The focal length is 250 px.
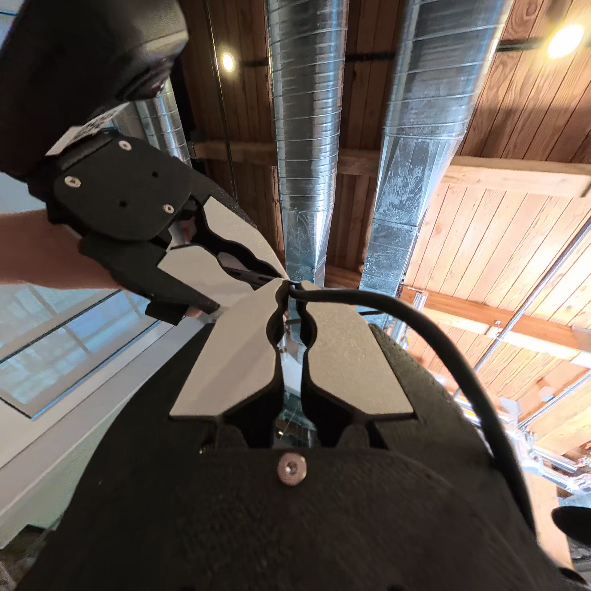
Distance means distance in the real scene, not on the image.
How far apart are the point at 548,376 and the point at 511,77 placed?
267.3 cm

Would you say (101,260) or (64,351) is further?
(64,351)

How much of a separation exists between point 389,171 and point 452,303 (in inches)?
60.82

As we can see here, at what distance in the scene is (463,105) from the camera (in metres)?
1.30

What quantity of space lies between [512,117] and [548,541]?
3260 mm

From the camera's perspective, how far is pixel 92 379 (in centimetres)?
290.5

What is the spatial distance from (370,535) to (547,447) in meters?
3.60

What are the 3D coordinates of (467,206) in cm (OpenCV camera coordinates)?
(141.1, -73.4, 203.6)

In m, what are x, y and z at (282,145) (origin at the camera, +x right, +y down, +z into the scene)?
(-0.089, -1.043, 1.723)

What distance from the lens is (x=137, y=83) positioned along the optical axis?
0.09 meters

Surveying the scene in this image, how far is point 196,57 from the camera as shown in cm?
231.8

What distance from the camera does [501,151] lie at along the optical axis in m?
1.77

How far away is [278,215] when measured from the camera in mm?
2950

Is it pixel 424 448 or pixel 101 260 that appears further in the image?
pixel 101 260

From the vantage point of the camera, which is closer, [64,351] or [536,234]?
[536,234]

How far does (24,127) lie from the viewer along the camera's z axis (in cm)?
9.8

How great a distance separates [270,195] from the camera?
2848 millimetres

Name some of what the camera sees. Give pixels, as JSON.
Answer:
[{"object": "black USB-C cable", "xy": [400, 307]}]
